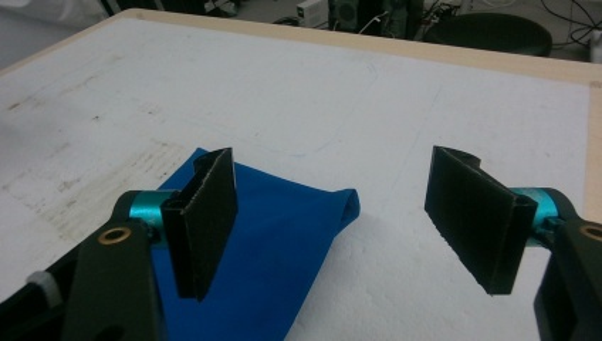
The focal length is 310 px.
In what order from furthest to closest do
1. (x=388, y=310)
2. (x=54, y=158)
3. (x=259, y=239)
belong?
(x=54, y=158)
(x=259, y=239)
(x=388, y=310)

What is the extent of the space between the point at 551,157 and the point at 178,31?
1.860ft

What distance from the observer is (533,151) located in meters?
0.25

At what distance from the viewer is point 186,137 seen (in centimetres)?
33.2

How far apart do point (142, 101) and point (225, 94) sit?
4.48 inches

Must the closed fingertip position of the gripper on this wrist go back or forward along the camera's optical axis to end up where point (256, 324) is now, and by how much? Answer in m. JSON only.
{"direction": "forward", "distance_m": 0.072}

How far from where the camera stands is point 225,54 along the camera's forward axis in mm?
453

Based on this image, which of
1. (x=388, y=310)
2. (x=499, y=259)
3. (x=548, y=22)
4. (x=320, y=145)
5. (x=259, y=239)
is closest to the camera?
(x=499, y=259)

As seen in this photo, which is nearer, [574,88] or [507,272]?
[507,272]

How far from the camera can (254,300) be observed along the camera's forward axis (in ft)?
0.64

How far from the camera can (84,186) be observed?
0.990ft

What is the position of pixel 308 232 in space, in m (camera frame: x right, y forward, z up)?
(0.006, 0.218, -0.043)

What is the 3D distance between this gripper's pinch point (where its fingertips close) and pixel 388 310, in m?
0.11

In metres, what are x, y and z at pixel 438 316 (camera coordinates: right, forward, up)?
(0.081, 0.179, -0.085)

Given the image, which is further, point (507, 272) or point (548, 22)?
point (548, 22)

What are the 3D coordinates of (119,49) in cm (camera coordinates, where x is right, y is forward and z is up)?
(-31.1, 53.0, 21.2)

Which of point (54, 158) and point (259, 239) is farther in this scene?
point (54, 158)

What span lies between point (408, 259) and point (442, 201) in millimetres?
121

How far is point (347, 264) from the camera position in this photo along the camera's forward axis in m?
0.21

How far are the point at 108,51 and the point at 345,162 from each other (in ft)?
1.62

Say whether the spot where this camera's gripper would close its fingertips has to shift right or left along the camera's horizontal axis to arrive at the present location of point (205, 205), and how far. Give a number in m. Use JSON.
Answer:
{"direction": "left", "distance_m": 0.034}

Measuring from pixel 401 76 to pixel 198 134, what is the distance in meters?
0.24

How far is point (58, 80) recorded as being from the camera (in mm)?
479

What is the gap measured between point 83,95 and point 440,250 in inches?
19.27

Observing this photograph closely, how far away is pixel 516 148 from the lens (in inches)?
10.04

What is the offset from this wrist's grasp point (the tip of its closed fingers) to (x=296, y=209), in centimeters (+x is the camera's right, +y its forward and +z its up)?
(-1.2, 12.3, -2.1)

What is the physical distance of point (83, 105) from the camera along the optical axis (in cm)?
41.3
